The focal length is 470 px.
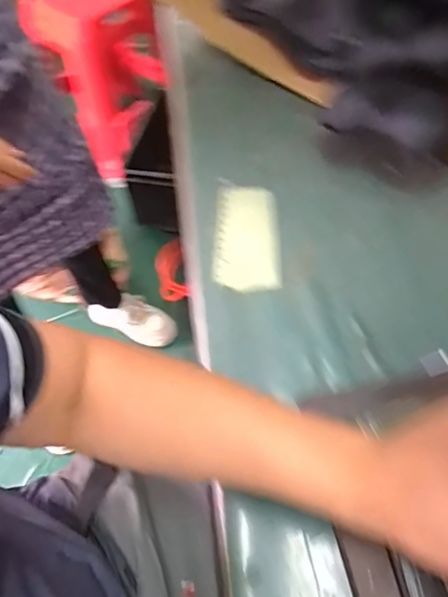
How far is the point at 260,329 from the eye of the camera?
0.467m

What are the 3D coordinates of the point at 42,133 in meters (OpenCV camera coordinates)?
(-0.255, -0.232, 0.664)

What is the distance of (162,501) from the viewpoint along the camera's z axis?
471 mm

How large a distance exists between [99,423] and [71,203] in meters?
0.550

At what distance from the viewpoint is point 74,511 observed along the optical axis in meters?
0.460

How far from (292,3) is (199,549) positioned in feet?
2.326

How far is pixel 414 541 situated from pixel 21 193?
0.659m

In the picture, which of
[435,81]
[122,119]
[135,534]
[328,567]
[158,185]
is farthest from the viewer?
[122,119]

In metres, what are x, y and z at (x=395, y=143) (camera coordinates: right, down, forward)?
(0.201, -0.182, 0.554)

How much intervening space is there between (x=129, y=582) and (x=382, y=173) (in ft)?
1.668

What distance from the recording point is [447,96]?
518mm

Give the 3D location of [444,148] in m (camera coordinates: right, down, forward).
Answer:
(0.251, -0.170, 0.538)

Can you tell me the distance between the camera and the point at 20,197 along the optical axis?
70.2 centimetres

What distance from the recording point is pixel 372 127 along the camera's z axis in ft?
1.828

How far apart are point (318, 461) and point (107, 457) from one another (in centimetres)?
14.7

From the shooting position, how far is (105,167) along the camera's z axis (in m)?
1.673

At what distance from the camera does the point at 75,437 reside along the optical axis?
12.97 inches

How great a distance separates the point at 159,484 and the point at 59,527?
0.099m

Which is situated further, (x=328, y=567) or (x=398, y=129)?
(x=398, y=129)

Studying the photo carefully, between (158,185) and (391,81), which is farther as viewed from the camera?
(158,185)

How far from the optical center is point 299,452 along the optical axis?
30.3cm

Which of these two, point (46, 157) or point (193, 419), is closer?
point (193, 419)

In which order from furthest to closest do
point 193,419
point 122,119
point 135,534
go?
point 122,119
point 135,534
point 193,419
